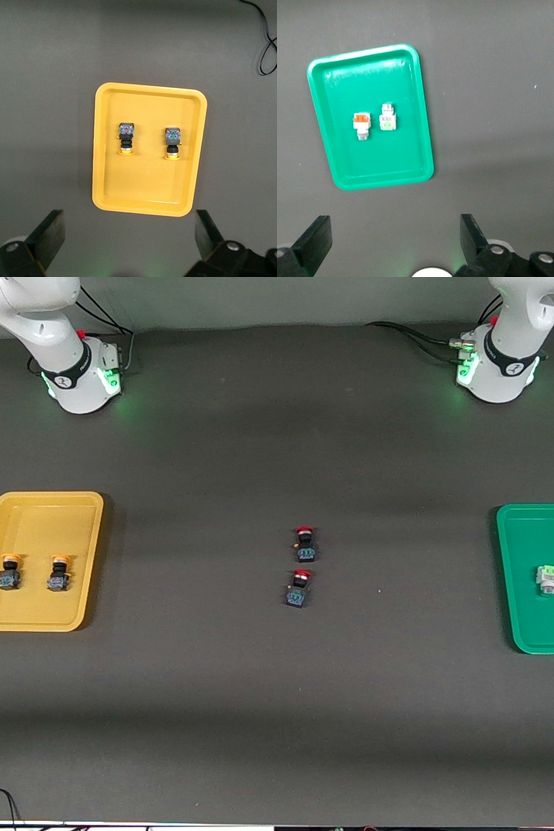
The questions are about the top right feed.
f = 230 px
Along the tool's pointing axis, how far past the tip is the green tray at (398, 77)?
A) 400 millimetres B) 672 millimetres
A
